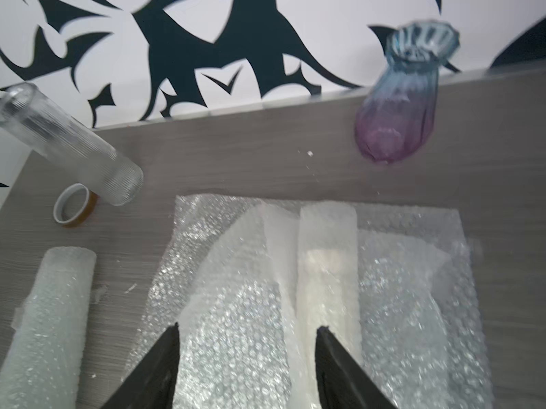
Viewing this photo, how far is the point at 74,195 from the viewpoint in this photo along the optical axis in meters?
0.45

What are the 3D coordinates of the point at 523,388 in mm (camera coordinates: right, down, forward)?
(234, 162, 240)

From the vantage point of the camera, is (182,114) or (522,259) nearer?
(522,259)

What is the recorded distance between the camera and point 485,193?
1.049 ft

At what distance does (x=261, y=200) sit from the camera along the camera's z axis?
37.7cm

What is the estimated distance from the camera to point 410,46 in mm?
254

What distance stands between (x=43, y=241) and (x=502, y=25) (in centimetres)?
86.1

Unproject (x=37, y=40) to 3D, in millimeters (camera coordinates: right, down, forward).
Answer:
(-434, -282, 382)

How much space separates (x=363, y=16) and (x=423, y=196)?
10.17 inches

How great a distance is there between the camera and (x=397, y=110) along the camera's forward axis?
0.947 feet

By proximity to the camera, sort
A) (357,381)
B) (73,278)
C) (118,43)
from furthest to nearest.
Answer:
(118,43) > (73,278) > (357,381)

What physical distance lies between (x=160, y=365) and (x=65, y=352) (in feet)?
1.12

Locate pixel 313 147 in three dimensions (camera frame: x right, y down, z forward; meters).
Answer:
(0.066, -0.092, 0.404)

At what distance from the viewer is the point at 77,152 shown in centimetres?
31.3

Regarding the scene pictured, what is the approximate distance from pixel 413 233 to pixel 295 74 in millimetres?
317

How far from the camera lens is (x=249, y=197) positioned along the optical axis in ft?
1.26

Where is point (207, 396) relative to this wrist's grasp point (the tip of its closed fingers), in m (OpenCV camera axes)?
(-0.069, 0.163, 0.172)

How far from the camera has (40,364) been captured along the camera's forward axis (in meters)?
0.26

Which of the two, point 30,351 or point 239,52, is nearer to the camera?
point 30,351

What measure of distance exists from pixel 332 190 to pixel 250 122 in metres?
0.21

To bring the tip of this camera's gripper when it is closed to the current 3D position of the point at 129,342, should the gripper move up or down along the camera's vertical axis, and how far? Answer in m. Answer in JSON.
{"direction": "down", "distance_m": 0.140}

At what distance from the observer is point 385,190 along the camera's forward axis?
13.60 inches

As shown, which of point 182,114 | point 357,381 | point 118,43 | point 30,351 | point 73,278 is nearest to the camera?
point 357,381

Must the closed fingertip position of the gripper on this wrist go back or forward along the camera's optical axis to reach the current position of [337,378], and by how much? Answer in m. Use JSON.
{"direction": "back", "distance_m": 0.021}

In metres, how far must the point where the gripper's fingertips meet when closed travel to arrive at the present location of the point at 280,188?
0.30

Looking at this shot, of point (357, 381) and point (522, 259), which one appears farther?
point (522, 259)

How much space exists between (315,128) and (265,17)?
178 mm
